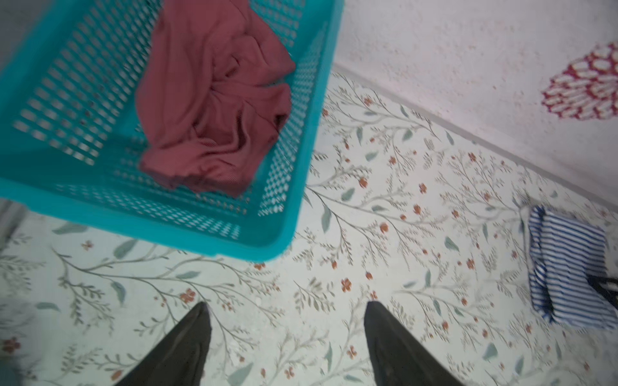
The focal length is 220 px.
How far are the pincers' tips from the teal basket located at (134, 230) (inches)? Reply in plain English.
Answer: 5.9 inches, roughly.
